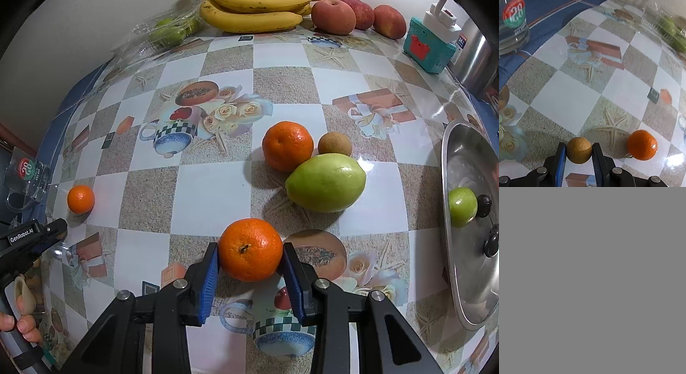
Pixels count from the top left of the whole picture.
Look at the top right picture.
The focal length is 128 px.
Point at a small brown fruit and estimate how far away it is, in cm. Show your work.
Location: (579, 150)
Edge pixels: (579, 136), (579, 164)
Span in pixels = 164 - 136 = 28 px
Actual span ≈ 2.6 cm
Distance from the camera = focal length × actual span / span in pixels = 128 × 2.6 / 28 = 11.9 cm
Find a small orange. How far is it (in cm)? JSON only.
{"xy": [642, 144], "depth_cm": 11.8}
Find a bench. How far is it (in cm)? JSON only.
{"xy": [575, 98], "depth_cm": 15.7}
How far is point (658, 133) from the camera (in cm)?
15.9
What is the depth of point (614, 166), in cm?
8.9
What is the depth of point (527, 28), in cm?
16.5
